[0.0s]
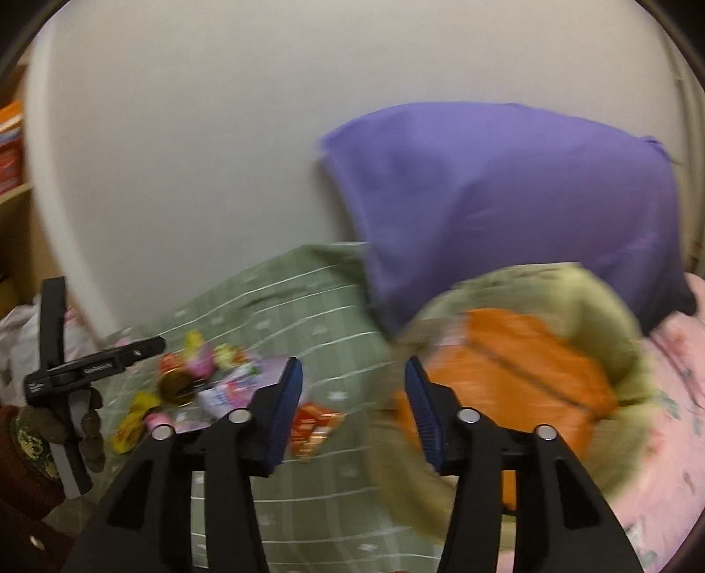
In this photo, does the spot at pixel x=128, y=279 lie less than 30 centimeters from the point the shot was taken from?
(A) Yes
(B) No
B
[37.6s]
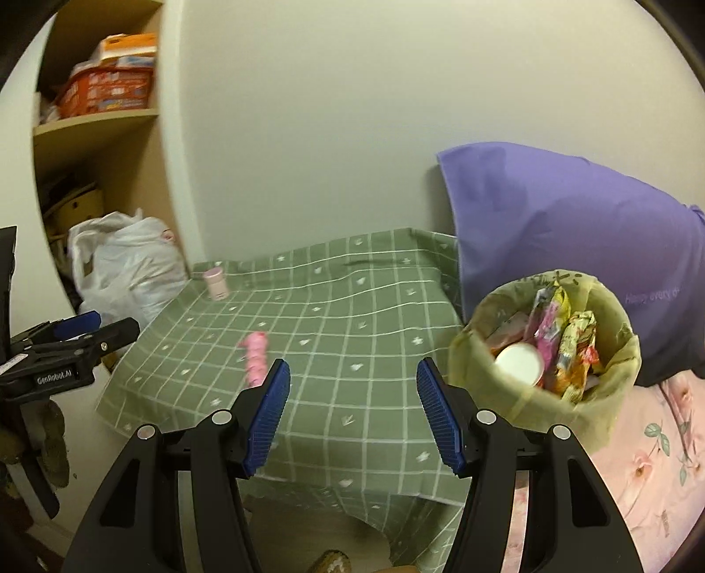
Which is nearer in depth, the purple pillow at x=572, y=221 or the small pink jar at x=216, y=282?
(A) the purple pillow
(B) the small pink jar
A
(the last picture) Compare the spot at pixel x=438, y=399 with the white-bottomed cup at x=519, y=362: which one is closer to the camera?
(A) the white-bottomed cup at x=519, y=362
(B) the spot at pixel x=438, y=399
B
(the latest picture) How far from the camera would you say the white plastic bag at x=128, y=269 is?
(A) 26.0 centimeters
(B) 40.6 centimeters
B
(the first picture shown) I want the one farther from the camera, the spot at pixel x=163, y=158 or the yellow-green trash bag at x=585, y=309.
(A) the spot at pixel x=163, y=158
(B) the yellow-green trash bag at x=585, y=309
A
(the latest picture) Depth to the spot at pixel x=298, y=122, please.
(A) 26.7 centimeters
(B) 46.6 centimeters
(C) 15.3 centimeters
B
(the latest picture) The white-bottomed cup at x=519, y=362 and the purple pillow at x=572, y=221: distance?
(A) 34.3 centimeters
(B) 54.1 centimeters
A
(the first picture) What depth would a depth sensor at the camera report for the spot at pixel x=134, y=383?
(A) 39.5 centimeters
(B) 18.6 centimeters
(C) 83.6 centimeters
A
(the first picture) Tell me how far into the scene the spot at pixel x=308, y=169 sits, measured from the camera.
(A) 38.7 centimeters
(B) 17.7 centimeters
A
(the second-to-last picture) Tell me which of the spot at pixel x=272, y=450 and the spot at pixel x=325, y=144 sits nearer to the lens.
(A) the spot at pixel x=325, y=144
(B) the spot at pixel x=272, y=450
B
